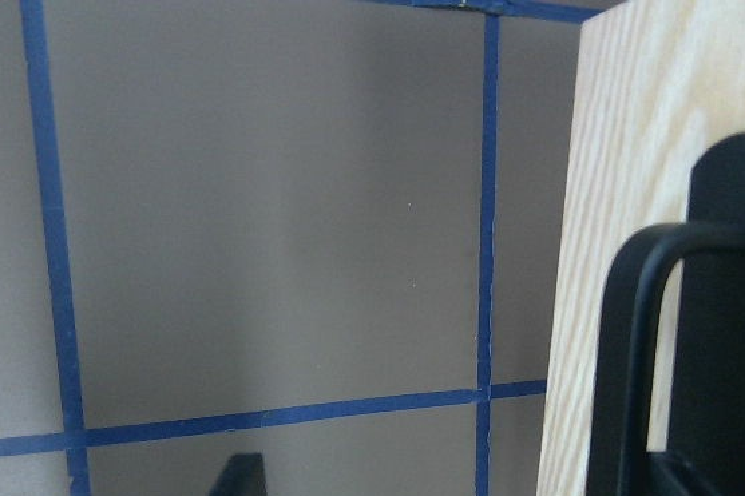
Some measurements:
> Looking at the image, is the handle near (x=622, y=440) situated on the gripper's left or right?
Right, as far as I can tell.
